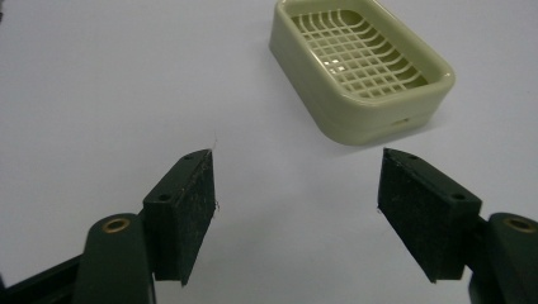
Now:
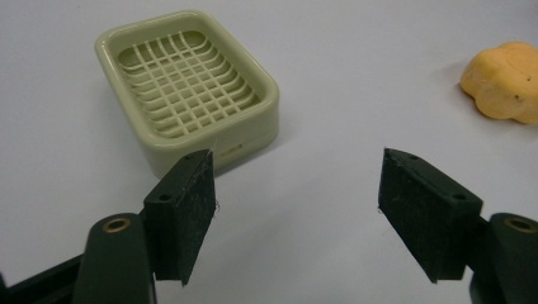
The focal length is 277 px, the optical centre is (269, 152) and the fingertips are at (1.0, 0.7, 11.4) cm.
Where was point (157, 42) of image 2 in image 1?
[318, 15]
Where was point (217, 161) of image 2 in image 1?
[384, 130]
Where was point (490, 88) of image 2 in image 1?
out of view
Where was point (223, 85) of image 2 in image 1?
[385, 63]
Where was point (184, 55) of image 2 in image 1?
[343, 31]
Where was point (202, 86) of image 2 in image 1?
[365, 61]
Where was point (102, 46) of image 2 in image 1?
[281, 10]
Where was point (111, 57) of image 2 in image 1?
[291, 20]
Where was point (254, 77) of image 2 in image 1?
[424, 60]
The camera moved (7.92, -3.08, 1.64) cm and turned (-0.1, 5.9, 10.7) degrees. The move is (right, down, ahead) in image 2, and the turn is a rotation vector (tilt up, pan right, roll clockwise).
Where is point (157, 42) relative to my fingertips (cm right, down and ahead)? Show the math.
In image 1: (318, 15)
Lens distortion: small
With the camera's turn undone = (318, 15) rotated by (0.1, -5.9, -10.7) degrees = (263, 11)
Shift in x = 263 − 157 = 106 px
Pixels from centre = 263 − 269 = -6 px
Depth = (focal length × move right − pixels from centre × move ahead) / shift = (277 × 7.92 − (-6) × 1.64) / 106 = (2193.84 − (-9.84)) / 106 = 2203.68 / 106 = 20.8 cm
Right of the camera = (x − centre x) × depth / focal length = (157 − 269) × 20.8 / 277 = -8.4 cm
Down from the camera = (y − centre y) × depth / focal length = (42 − 152) × 20.8 / 277 = -8.3 cm
From the fingertips = (right, down, depth) − fingertips = (-8.4, -8.3, 20.8) − (1.0, 0.7, 11.4) = (-9.4, -9.0, 9.4) cm
Between the fingers? no
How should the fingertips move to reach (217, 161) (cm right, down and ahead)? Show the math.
In image 1: (384, 130)
Lens distortion: small
With the camera's turn undone = (384, 130) rotated by (0.1, -5.9, -10.7) degrees = (346, 113)
Shift in x = 346 − 217 = 129 px
Pixels from centre = 346 − 269 = 77 px
Depth = (focal length × move right − pixels from centre × move ahead) / shift = (277 × 7.92 − 77 × 1.64) / 129 = (2193.84 − 126.28) / 129 = 2067.56 / 129 = 16.0 cm
Right of the camera = (x − centre x) × depth / focal length = (217 − 269) × 16.0 / 277 = -3.0 cm
Down from the camera = (y − centre y) × depth / focal length = (161 − 152) × 16.0 / 277 = 0.5 cm
From the fingertips = (right, down, depth) − fingertips = (-3.0, 0.5, 16.0) − (1.0, 0.7, 11.4) = (-4.0, -0.2, 4.6) cm
Between the fingers? no
